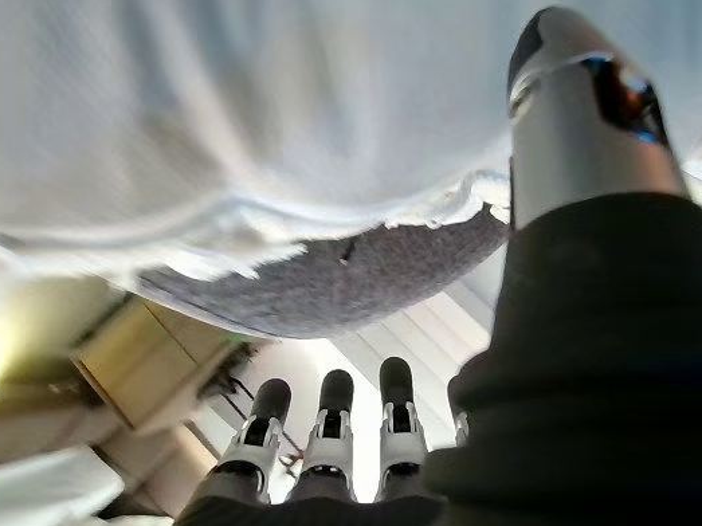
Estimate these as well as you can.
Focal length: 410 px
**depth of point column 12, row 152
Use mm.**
~112 mm

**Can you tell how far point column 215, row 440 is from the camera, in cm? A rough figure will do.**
~139 cm

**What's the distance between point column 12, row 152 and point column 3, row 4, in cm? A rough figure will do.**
~3 cm

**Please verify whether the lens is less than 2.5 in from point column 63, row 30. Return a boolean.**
false

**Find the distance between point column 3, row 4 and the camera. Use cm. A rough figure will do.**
~10 cm

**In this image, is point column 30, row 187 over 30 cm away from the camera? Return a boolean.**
false

